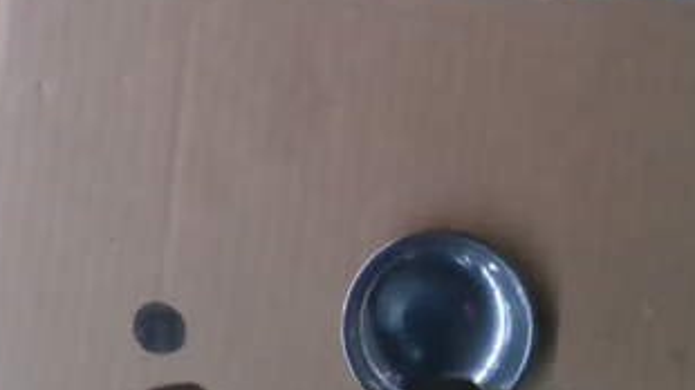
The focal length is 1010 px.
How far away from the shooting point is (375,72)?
40.5 cm

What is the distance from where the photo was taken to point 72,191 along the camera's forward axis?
15.90 inches

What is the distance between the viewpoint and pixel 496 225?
1.353 feet

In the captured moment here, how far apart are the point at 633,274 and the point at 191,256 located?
179 mm

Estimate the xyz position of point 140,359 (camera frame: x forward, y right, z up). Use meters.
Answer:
(0.413, -0.083, -0.066)

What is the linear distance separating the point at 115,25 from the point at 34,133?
0.053 meters

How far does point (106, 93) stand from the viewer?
15.76 inches

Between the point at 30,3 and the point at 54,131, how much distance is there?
5.2 cm

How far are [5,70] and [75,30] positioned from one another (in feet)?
0.104

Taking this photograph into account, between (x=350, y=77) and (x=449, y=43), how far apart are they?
0.042 metres

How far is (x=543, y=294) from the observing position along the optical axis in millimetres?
416

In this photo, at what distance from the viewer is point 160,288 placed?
41.0cm

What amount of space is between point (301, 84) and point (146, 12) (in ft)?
0.223

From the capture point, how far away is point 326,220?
40.9 centimetres

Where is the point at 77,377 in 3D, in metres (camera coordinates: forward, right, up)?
(0.413, -0.108, -0.073)

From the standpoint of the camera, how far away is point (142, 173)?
0.404 m

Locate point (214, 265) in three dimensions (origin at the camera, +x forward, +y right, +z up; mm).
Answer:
(409, -54, -28)

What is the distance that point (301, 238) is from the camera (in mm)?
409
